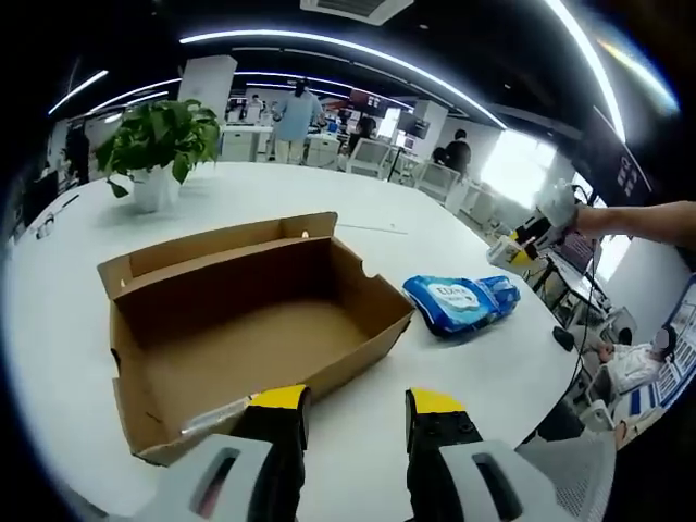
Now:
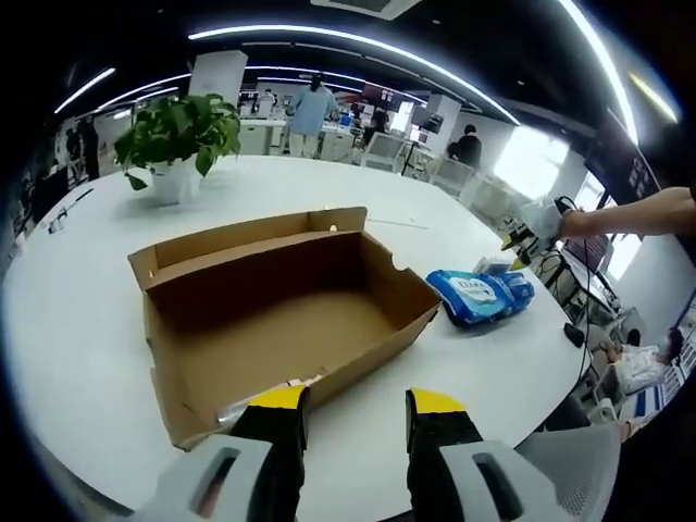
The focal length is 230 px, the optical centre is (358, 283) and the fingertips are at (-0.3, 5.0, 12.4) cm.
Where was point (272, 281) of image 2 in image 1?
[239, 289]
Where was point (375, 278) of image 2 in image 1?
[345, 286]
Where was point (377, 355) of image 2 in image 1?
[348, 365]
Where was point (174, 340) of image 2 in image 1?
[141, 350]
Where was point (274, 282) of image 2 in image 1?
[242, 290]
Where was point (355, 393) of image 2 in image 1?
[325, 404]
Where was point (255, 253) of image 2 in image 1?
[223, 261]
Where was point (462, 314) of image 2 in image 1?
[441, 323]
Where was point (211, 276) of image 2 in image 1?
[180, 285]
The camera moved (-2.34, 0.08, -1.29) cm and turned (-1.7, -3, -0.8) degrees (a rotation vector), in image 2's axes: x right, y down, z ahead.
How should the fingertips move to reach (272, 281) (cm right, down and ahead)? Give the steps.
Match in image 1: (239, 289)
Lens distortion: too large to triangulate
Depth ≈ 27.1 cm
Right of the camera ≈ -10.7 cm
Down from the camera ≈ -0.3 cm
From the fingertips = (right, down, depth) - fingertips = (-10.7, -0.3, 27.1) - (-0.3, 5.0, 12.4) = (-10.4, -5.3, 14.7) cm
Would closing now pinch that exact spot? no
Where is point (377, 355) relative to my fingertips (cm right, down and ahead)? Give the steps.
Match in image 1: (348, 365)
Lens distortion: too large to triangulate
Depth ≈ 21.5 cm
Right of the camera ≈ 1.9 cm
Down from the camera ≈ 7.0 cm
From the fingertips = (right, down, depth) - fingertips = (1.9, 7.0, 21.5) - (-0.3, 5.0, 12.4) = (2.2, 2.0, 9.1) cm
Would closing now pinch that exact spot? no
